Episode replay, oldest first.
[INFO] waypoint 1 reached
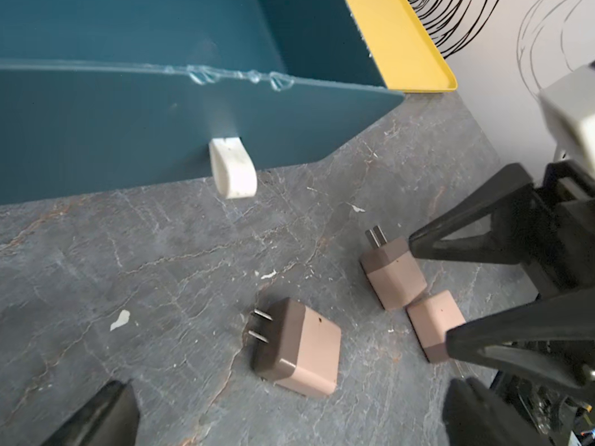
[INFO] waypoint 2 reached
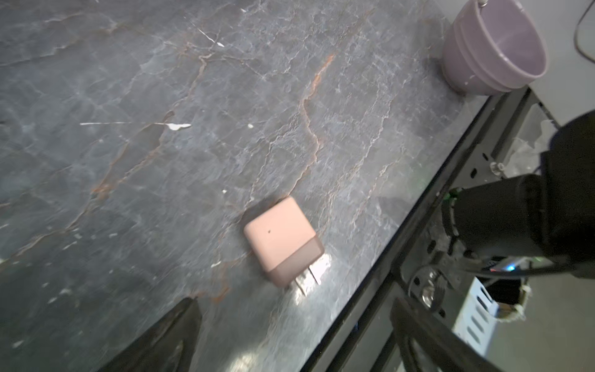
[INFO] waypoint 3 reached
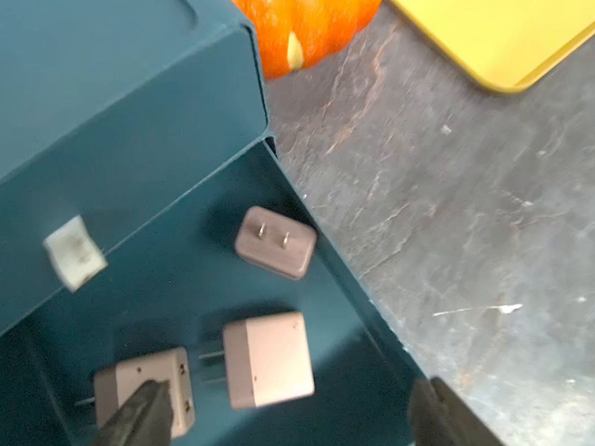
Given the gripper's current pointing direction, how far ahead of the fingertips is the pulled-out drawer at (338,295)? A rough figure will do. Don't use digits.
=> Five inches.
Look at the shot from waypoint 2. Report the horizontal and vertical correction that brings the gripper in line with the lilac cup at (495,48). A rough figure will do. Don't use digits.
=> Right eight inches, then up four inches.
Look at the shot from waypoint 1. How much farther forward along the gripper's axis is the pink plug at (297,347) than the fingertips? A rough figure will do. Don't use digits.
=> Four inches.
